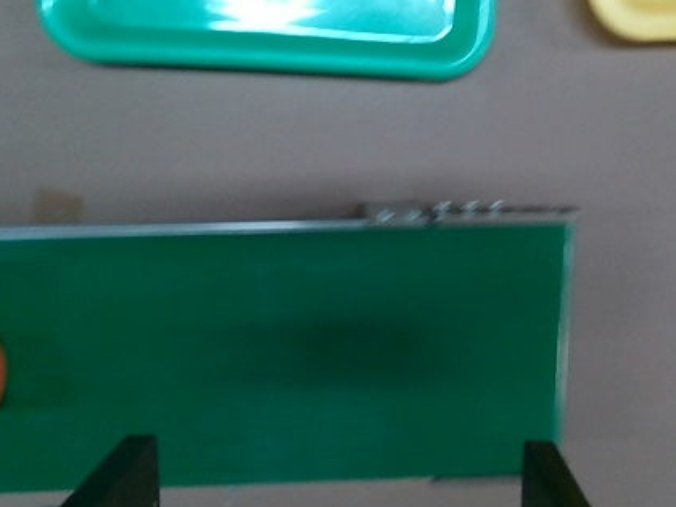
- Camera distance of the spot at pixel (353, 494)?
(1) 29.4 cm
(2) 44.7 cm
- 2
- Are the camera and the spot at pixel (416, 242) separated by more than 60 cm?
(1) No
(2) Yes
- 1
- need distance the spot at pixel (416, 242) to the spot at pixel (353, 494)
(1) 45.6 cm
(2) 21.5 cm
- 2
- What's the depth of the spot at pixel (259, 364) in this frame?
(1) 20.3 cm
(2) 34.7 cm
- 2
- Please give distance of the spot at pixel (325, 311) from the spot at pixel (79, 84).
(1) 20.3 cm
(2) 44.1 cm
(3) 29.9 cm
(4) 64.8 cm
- 1
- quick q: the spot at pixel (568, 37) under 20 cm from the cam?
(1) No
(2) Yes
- 1
